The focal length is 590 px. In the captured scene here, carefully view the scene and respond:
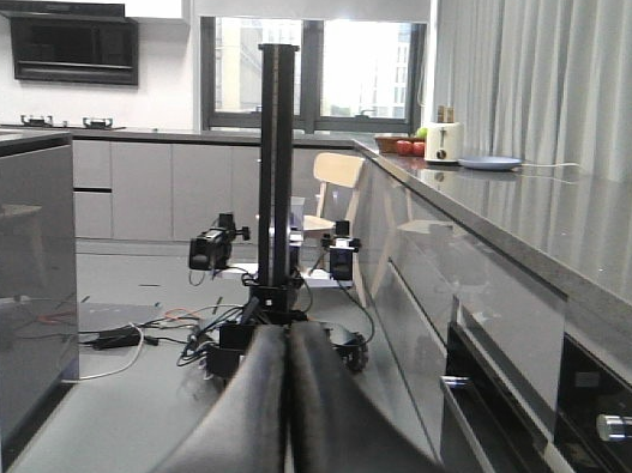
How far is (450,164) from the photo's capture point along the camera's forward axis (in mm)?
2338

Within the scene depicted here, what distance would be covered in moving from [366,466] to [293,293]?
7.302 feet

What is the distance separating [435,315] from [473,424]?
427 mm

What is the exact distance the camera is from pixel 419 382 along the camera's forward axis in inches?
77.18

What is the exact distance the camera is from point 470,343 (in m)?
1.38

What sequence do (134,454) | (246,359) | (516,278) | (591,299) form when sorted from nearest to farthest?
(246,359)
(591,299)
(516,278)
(134,454)

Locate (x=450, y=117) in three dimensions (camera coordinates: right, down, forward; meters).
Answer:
(0.548, -0.487, 2.442)

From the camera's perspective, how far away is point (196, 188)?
4.15 m

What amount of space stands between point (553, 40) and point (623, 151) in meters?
0.77

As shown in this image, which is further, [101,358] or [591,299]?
[101,358]

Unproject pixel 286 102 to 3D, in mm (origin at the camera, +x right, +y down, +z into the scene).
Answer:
(-105, -473, 2066)

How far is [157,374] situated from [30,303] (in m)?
0.67

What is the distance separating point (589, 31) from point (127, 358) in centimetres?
218.1

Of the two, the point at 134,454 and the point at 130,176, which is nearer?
the point at 134,454

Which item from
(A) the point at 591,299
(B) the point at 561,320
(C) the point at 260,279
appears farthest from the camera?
(C) the point at 260,279

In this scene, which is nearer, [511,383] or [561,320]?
[561,320]

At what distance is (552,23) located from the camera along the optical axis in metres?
2.48

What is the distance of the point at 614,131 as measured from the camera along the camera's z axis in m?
1.96

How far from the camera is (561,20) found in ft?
7.72

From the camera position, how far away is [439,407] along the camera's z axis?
169.1 centimetres

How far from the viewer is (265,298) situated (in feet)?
7.15

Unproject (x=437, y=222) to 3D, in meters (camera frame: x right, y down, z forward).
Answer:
(0.334, -0.040, 1.662)

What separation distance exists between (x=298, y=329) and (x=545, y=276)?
904 mm
